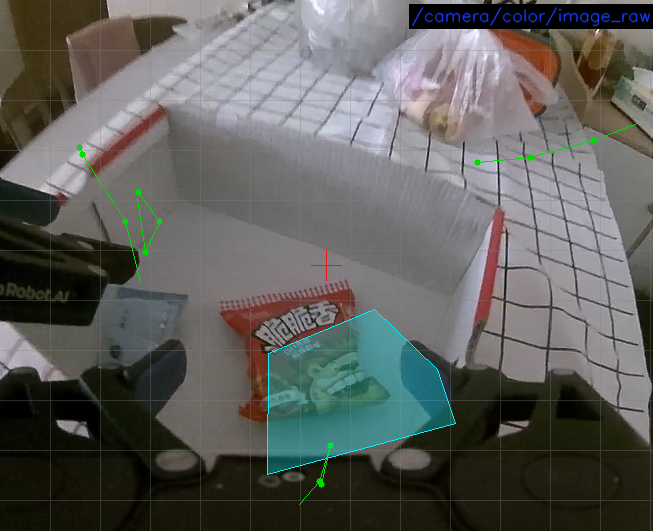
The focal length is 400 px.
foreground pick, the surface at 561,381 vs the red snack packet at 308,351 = surface at 561,381
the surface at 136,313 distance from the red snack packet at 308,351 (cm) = 12.9
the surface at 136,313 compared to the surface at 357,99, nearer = surface at 136,313
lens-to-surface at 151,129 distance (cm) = 28.2
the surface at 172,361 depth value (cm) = 11.2
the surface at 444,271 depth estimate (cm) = 30.7
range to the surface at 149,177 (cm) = 30.8
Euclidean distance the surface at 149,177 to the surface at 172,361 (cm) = 24.5
